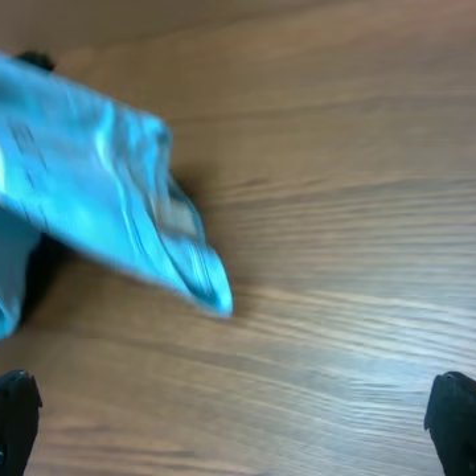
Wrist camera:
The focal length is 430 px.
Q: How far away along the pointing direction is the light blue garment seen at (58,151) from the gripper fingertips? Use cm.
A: About 25.0 cm.
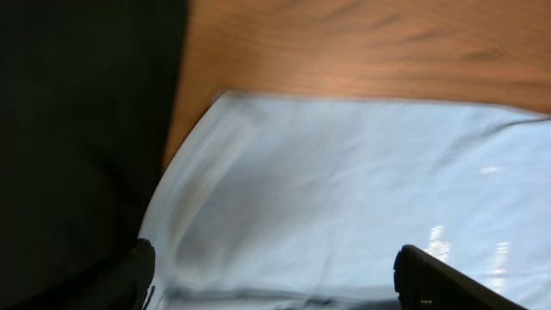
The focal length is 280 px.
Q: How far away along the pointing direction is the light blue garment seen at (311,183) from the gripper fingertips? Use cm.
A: About 11.6 cm.
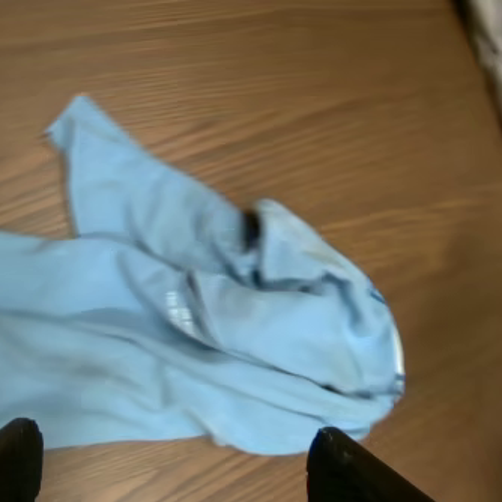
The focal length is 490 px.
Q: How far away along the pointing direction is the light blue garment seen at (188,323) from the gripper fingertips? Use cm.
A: About 25.6 cm.
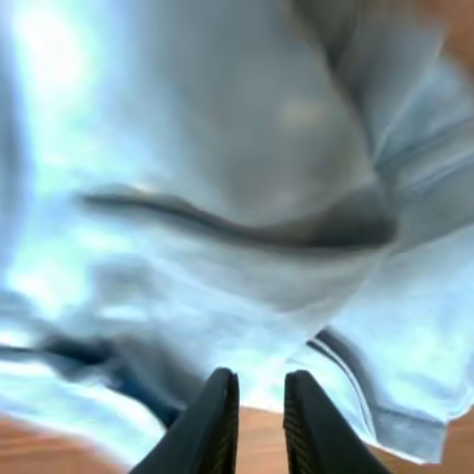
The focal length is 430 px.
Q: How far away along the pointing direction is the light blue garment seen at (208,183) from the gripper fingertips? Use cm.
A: About 4.7 cm.
